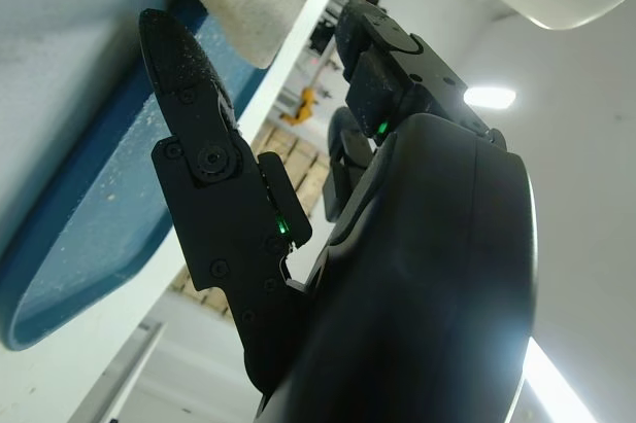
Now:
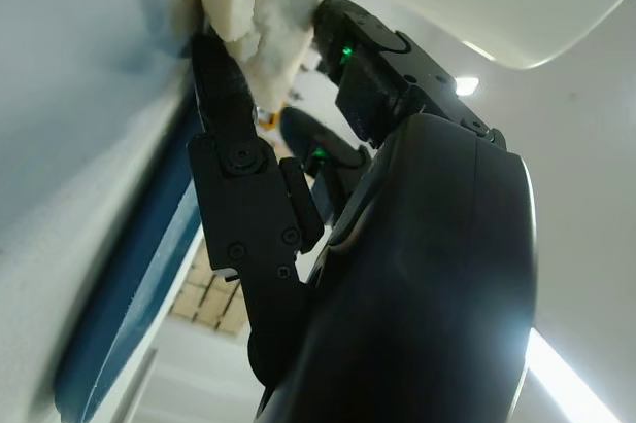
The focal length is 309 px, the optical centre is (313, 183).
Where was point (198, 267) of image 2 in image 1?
hidden
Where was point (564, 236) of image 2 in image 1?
[591, 261]
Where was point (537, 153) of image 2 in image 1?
[572, 172]
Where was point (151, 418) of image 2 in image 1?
[152, 392]
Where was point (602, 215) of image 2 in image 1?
[635, 244]
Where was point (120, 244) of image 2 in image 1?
[74, 148]
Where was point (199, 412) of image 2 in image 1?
[198, 392]
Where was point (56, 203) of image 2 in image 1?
out of view
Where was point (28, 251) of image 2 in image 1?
out of view
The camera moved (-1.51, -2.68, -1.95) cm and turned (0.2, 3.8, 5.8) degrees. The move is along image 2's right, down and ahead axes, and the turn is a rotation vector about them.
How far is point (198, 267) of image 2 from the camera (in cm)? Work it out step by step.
In image 1: hidden, so can't triangulate
Depth by eye ≈ 346.2 cm
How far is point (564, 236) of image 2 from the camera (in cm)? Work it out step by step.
In image 1: (591, 261)
Lens distortion: small
With the camera's turn undone = (591, 261) rotated by (-0.2, -3.8, -5.8) degrees = (562, 232)
Shift in y = 232 − 236 = -4 px, too small to triangulate
Depth by eye ≈ 240.9 cm
